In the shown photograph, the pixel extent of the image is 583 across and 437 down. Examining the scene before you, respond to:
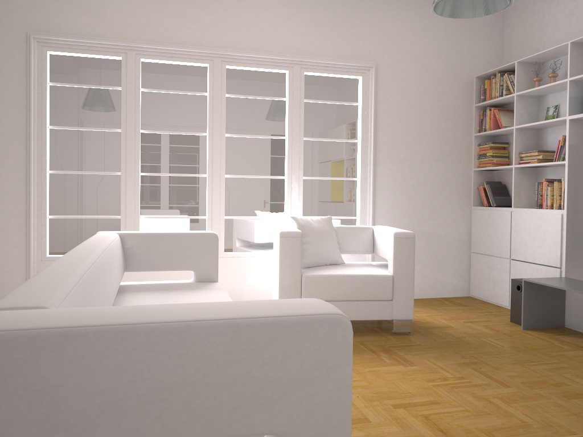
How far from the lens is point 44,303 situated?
3.80ft

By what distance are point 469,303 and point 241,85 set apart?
3265 millimetres

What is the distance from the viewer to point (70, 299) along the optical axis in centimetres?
133

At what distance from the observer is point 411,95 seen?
17.9 ft

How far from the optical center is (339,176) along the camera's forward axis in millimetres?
5318

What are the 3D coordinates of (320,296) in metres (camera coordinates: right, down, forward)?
(0.23, 0.69, 3.95)

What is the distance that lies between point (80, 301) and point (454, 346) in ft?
10.0

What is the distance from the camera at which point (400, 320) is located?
13.3 feet

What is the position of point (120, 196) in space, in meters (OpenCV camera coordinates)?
(-1.59, -0.11, 4.71)

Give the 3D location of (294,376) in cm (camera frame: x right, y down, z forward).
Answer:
(1, 36, 109)

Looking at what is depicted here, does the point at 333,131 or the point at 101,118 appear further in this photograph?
the point at 333,131

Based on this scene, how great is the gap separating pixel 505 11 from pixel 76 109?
4725mm

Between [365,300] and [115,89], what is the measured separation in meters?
2.98

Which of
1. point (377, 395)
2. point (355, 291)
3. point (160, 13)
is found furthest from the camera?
point (160, 13)

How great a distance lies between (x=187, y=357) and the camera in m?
1.03

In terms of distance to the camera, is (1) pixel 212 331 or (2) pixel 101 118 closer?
(1) pixel 212 331

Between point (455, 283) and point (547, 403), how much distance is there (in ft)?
9.72

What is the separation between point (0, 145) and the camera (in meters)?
4.43

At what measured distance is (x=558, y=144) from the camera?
14.9 ft

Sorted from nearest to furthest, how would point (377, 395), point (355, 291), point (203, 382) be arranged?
point (203, 382) < point (377, 395) < point (355, 291)

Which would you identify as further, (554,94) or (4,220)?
(554,94)

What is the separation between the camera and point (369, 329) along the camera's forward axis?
423cm

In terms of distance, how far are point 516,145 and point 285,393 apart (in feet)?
15.3
